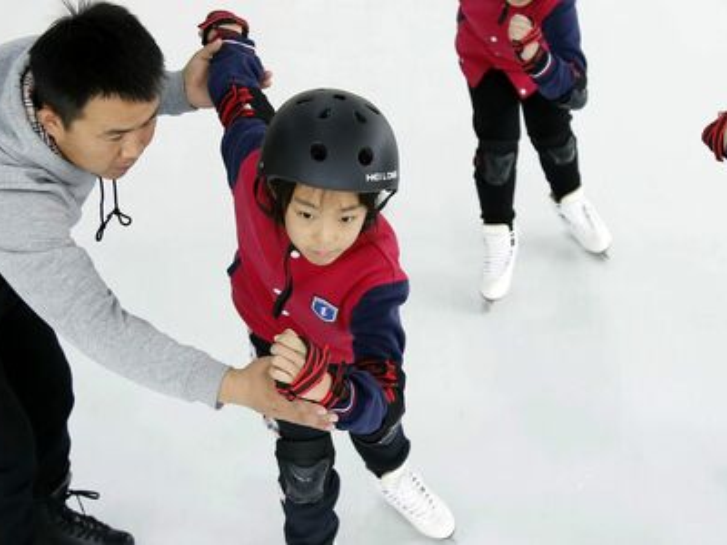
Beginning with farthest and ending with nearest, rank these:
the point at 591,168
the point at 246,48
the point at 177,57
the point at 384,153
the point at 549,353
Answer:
the point at 177,57
the point at 591,168
the point at 549,353
the point at 246,48
the point at 384,153

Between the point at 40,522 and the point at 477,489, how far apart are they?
0.97m

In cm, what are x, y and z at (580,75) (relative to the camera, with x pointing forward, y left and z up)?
(283, -53, 48)

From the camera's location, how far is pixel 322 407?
5.80 feet

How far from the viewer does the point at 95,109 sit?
166 cm

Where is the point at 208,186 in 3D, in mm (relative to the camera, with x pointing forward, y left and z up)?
(3676, 489, 272)

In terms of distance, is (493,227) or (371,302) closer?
(371,302)

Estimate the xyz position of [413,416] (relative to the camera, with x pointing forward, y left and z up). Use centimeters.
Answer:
(287, -12, -36)

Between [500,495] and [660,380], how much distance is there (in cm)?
57

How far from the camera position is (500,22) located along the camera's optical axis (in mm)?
2749

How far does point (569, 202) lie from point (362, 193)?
1.48 metres

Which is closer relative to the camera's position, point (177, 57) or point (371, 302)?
point (371, 302)

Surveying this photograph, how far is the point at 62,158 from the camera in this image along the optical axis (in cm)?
176

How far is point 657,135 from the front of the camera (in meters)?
3.85

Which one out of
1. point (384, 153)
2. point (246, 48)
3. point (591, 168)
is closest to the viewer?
point (384, 153)

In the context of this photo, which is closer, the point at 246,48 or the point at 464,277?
the point at 246,48

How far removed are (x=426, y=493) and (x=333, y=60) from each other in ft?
7.18

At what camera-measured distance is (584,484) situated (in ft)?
8.78

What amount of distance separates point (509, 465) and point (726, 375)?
2.12 feet

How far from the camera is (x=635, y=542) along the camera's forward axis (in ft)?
8.36

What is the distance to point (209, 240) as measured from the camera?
3.46m

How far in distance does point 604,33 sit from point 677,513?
2.36m

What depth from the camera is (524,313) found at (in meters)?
3.18
